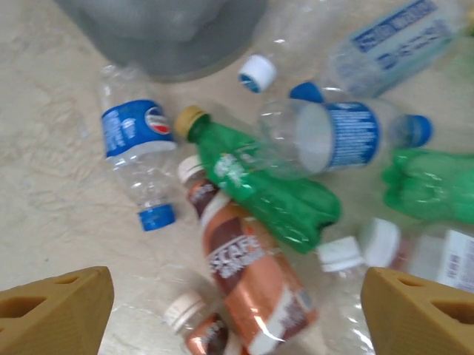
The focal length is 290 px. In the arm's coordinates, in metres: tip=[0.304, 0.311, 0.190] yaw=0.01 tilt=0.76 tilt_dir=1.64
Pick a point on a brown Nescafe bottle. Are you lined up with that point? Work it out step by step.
Brown Nescafe bottle: pixel (269, 305)
Spot straight below the gripper: (248, 271)
Gap right in the image ≈ 0.015 m
Gap up in the image ≈ -0.021 m
Image right, in the arm's axes = (cos(yaw), sin(yaw)) = (cos(0.01), sin(0.01)) = (1.000, 0.010)
Image up, in the arm's axes = (-sin(yaw), cos(yaw)) = (-0.010, 1.000)
Move = gap right × image right + gap up × image up = 0.015 × (1.000, 0.010) + (-0.021) × (-0.010, 1.000) = (0.015, -0.021) m
Goal = tip + move = (0.304, 0.311) + (0.015, -0.021) = (0.319, 0.290) m
Length of the move = √(0.015² + (-0.021)²) = 0.026 m
Lined up (within 0.02 m)? 0.026 ≥ 0.02, so no
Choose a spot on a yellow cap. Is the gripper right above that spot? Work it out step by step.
Yellow cap: pixel (191, 114)
Spot straight below the gripper: (248, 271)
Gap right in the image ≈ -0.049 m
Gap up in the image ≈ 0.131 m
Image right, in the arm's axes = (cos(yaw), sin(yaw)) = (cos(0.01), sin(0.01)) = (1.000, 0.010)
Image up, in the arm's axes = (-sin(yaw), cos(yaw)) = (-0.010, 1.000)
Move = gap right × image right + gap up × image up = -0.049 × (1.000, 0.010) + 0.131 × (-0.010, 1.000) = (-0.050, 0.131) m
Goal = tip + move = (0.304, 0.311) + (-0.050, 0.131) = (0.254, 0.442) m
Length of the move = √((-0.050)² + 0.131²) = 0.140 m
Lined up (within 0.02 m)? 0.140 ≥ 0.02, so no
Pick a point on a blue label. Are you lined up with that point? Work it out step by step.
Blue label: pixel (137, 122)
Spot straight below the gripper: (248, 271)
Gap right in the image ≈ -0.095 m
Gap up in the image ≈ 0.124 m
Image right, in the arm's axes = (cos(yaw), sin(yaw)) = (cos(0.01), sin(0.01)) = (1.000, 0.010)
Image up, in the arm's axes = (-sin(yaw), cos(yaw)) = (-0.010, 1.000)
Move = gap right × image right + gap up × image up = -0.095 × (1.000, 0.010) + 0.124 × (-0.010, 1.000) = (-0.096, 0.123) m
Goal = tip + move = (0.304, 0.311) + (-0.096, 0.123) = (0.208, 0.434) m
Length of the move = √((-0.096)² + 0.123²) = 0.156 m
Lined up (within 0.02 m)? 0.156 ≥ 0.02, so no
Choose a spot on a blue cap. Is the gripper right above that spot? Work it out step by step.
Blue cap: pixel (158, 217)
Spot straight below the gripper: (248, 271)
Gap right in the image ≈ -0.077 m
Gap up in the image ≈ 0.044 m
Image right, in the arm's axes = (cos(yaw), sin(yaw)) = (cos(0.01), sin(0.01)) = (1.000, 0.010)
Image up, in the arm's axes = (-sin(yaw), cos(yaw)) = (-0.010, 1.000)
Move = gap right × image right + gap up × image up = -0.077 × (1.000, 0.010) + 0.044 × (-0.010, 1.000) = (-0.077, 0.043) m
Goal = tip + move = (0.304, 0.311) + (-0.077, 0.043) = (0.227, 0.354) m
Length of the move = √((-0.077)² + 0.043²) = 0.088 m
Lined up (within 0.02 m)? 0.088 ≥ 0.02, so no
